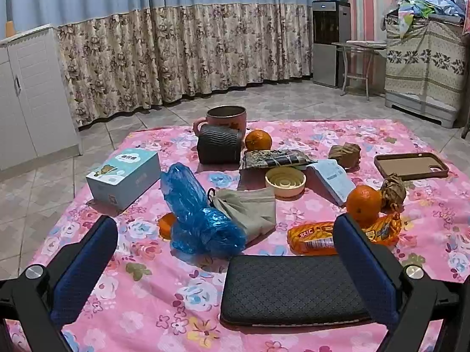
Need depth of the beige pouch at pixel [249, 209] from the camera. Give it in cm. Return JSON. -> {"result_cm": 32.0}
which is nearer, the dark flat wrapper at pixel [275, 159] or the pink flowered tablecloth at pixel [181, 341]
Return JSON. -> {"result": "pink flowered tablecloth"}
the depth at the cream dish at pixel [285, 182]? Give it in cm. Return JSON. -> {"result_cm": 39.1}
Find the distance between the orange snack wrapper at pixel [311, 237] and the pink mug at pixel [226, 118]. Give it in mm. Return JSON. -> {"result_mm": 284}
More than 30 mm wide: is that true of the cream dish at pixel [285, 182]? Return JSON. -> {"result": true}
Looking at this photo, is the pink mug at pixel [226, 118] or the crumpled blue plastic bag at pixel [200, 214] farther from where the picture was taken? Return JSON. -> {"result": "pink mug"}
